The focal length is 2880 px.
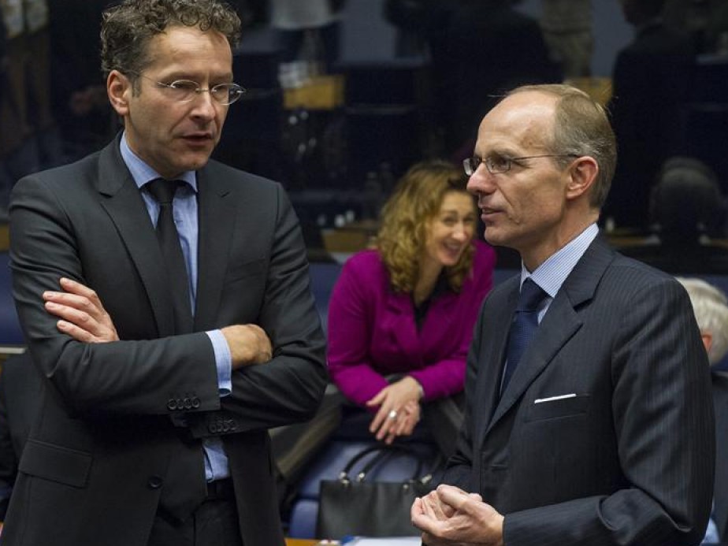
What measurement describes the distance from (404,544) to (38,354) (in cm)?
175

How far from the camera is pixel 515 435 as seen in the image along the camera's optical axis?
4184 millimetres

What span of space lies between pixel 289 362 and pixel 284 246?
232 millimetres

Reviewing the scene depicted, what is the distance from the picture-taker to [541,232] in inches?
170

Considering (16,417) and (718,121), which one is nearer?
(16,417)

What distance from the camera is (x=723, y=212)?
9.88 meters

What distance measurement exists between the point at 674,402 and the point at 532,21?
604 centimetres

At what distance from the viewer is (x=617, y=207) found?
10017 mm

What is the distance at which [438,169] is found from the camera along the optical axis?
9164 mm

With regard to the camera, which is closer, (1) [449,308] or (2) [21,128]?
(1) [449,308]

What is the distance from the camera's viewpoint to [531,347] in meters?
4.27

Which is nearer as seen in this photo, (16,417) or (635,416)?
(635,416)

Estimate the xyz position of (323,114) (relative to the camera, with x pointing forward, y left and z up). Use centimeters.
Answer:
(1045, 15, 58)

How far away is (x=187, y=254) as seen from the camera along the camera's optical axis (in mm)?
4816

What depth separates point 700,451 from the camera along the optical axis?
13.1ft

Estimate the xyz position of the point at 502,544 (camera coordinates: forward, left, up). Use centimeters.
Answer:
(408, -20, -38)

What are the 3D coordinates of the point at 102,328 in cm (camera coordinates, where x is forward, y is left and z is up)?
(467, 42, -9)

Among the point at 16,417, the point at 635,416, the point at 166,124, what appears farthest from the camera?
the point at 16,417

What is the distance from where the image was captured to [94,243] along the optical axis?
15.4 feet

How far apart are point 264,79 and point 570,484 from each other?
6.36m

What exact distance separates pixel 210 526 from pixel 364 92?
19.3 ft

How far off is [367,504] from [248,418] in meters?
3.43

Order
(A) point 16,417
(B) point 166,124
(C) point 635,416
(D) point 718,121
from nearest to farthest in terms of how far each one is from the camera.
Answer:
(C) point 635,416
(B) point 166,124
(A) point 16,417
(D) point 718,121
